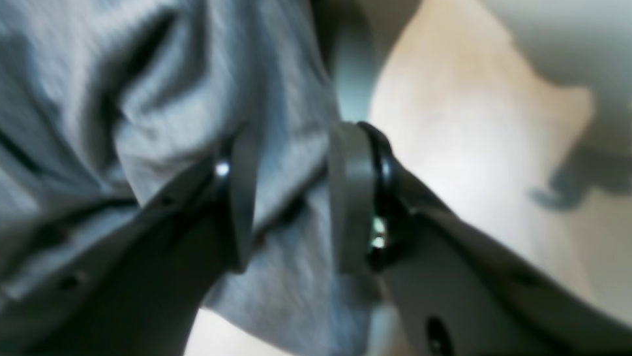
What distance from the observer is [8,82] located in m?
0.168

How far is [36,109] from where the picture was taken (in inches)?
7.01

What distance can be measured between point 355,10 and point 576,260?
0.155m

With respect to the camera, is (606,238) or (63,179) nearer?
(606,238)

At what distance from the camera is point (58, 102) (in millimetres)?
179

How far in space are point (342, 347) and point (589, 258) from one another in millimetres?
106

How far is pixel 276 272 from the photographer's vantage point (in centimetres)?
17.0

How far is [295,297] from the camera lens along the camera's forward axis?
168mm

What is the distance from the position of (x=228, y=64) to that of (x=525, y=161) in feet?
0.430

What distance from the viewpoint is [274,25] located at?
5.73 inches

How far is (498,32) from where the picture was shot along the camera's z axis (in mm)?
162

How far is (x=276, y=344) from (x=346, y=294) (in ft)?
0.155

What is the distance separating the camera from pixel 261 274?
17.2 cm

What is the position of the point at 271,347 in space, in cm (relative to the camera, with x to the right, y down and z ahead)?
(-2.4, 9.0, 19.0)

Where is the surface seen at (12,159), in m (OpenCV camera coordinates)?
(-0.158, -0.009, 0.176)

